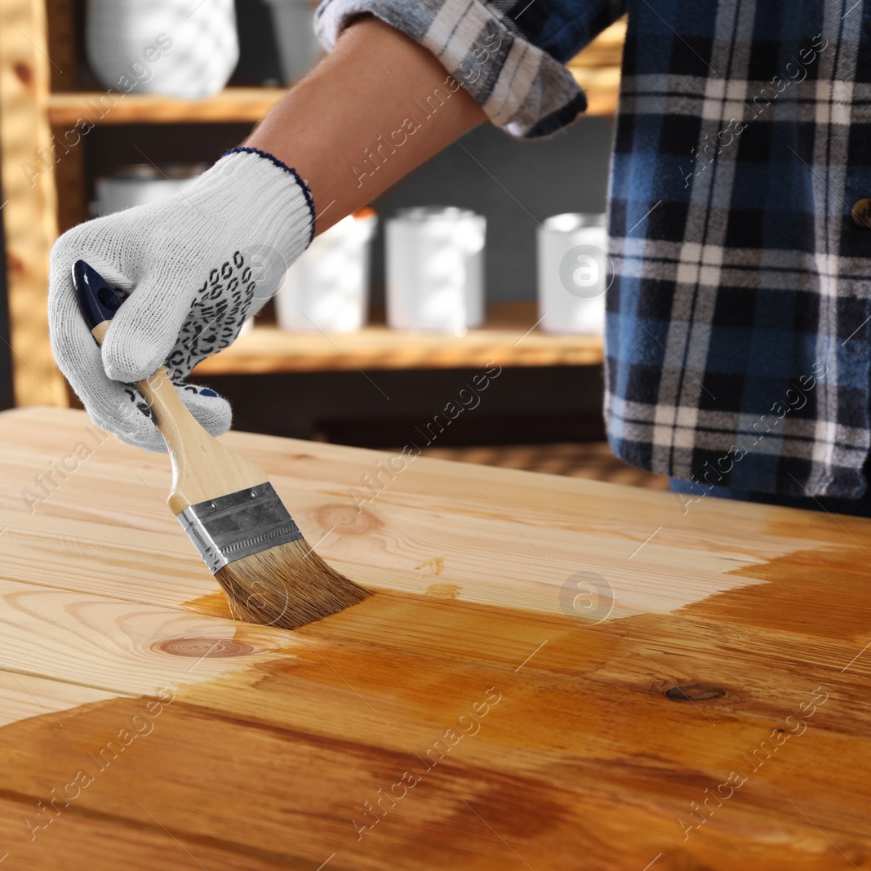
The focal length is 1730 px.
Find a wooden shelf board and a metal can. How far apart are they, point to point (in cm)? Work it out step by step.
Wooden shelf board: pixel (251, 102), depth: about 160.8 cm
Metal can: pixel (436, 269), depth: about 165.3 cm
Gap across the image: about 22.8 cm
Depth gap = 165.3 - 160.8 = 4.5 cm
Total distance = sqrt(gap across the image^2 + depth gap^2) = sqrt(22.8^2 + 4.5^2) = 23.2 cm
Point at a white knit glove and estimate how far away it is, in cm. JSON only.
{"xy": [175, 287], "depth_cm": 95.3}
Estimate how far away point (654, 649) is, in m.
0.881
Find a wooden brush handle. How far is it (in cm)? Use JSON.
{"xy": [172, 415], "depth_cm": 93.1}
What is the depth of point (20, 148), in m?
1.597
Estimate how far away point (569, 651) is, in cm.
87.6
